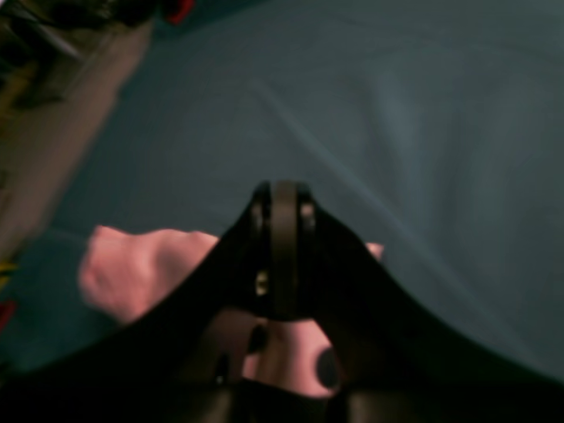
Of the surface at (509, 326) and the surface at (408, 94), the more distant from the viewpoint is the surface at (408, 94).
Of the surface at (282, 170) and the surface at (222, 41), the more distant from the viewpoint is the surface at (222, 41).
Of the surface at (258, 147) and the surface at (272, 242), the more distant from the viewpoint is the surface at (258, 147).
